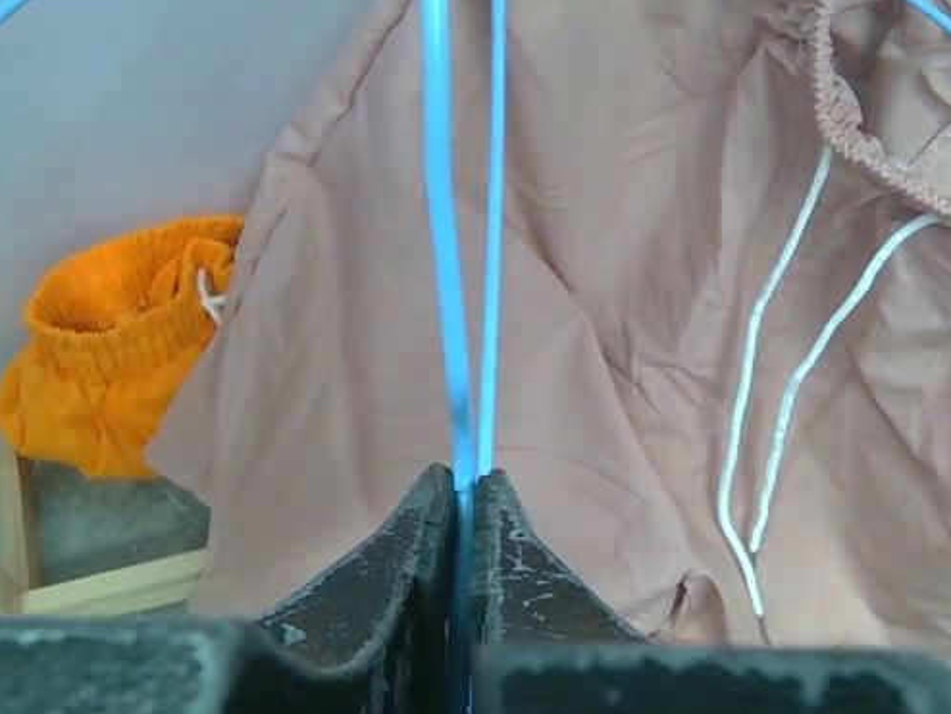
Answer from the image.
**Were the photo reflected across its horizontal midline, where would the orange garment @ 124,335 end up, right or left?**
left

**Was the camera aimed too far left to have the dusty-pink garment @ 944,405 centred?**
yes

**Starting at the middle of the photo, does the path to the dusty-pink garment @ 944,405 head away from or towards the right border?**
towards

**If the two vertical halves of the frame changed places, would the orange garment @ 124,335 be found to the left of the centre line?**
no

